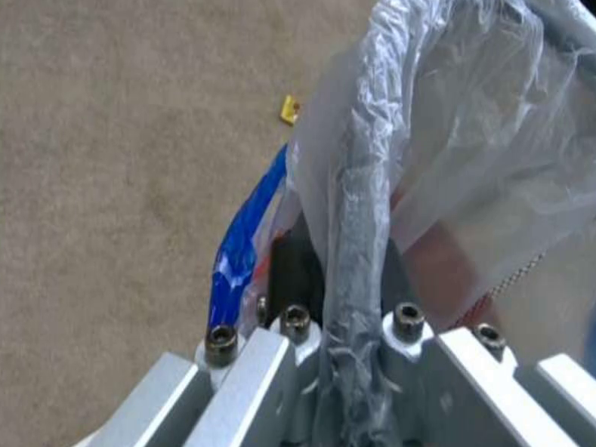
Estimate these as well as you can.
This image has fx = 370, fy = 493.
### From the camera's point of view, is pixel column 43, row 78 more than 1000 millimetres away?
no

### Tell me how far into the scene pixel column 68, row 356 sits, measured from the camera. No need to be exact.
418 millimetres

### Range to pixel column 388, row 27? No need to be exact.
131 millimetres

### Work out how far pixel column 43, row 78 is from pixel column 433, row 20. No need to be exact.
626 millimetres

